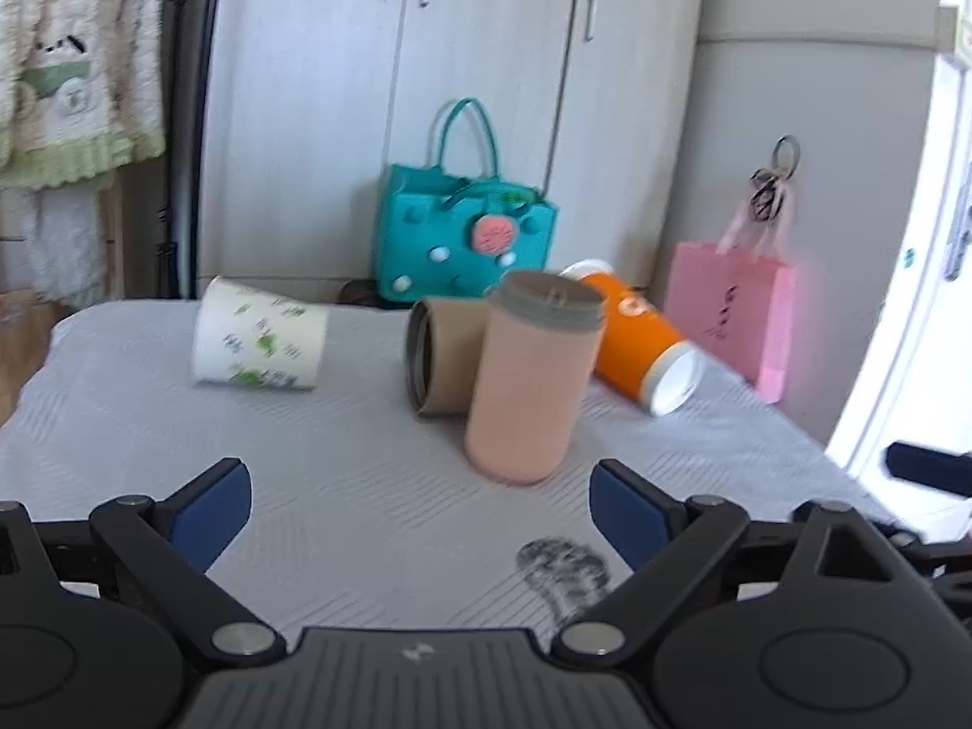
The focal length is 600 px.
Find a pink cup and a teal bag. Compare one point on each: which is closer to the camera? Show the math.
Pink cup: pixel (529, 384), depth: about 30.3 cm
Teal bag: pixel (462, 242), depth: about 97.7 cm
Compare the depths: 30.3 < 97.7
Answer: pink cup
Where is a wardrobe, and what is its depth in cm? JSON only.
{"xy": [486, 73], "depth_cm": 107.1}
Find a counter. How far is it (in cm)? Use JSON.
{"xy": [326, 473], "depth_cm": 31.7}
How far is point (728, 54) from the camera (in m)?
1.104
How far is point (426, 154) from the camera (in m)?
1.103
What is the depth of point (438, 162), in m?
1.088
